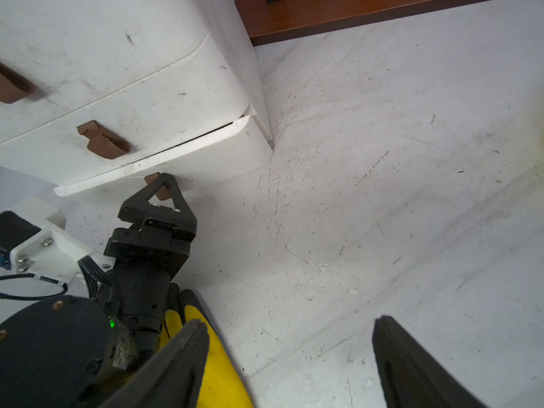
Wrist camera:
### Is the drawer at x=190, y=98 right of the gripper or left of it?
left

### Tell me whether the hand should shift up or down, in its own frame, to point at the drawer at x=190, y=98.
Up.

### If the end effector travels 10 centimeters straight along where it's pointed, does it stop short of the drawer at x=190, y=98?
Yes.

